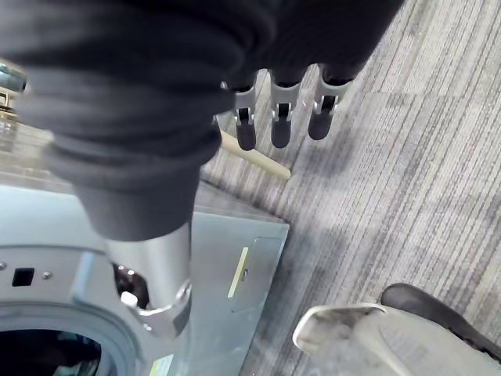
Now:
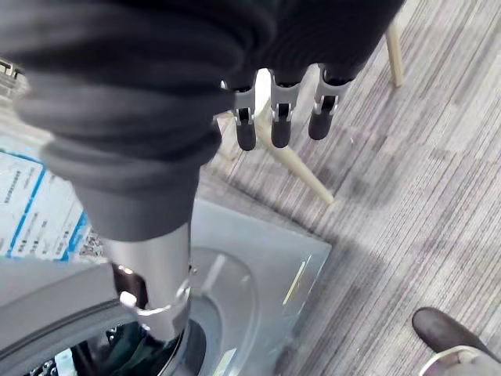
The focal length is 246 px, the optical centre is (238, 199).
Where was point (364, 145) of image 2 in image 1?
hidden
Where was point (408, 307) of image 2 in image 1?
[377, 286]
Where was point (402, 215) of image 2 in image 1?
[362, 179]
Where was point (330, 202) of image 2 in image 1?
[288, 177]
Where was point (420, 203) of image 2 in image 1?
[380, 161]
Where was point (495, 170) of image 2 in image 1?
[464, 105]
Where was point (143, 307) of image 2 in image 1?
on the gripper
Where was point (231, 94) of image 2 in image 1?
on the gripper
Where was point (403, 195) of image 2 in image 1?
[361, 155]
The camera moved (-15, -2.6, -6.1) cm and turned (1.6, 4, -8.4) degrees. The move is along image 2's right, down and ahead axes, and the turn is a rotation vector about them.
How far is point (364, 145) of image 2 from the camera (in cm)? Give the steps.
Match in image 1: hidden, so can't triangulate
Depth ≈ 60.0 cm
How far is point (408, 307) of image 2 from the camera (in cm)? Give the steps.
Match in image 1: (377, 286)
Lens distortion: small
With the camera's turn undone = (377, 286) rotated by (-1.6, -4, 8.4) degrees = (342, 308)
Disparity in x = 342 - 408 = -66 px
Pixels from centre = 342 - 238 = 104 px
Depth = (focal length * move right - pixels from centre * move ahead) / disparity = (246 * (-15) - 104 * (-6.1)) / (-66) = (-3690 - (-634.4)) / (-66) = -3055.6 / (-66) = 46.3 cm
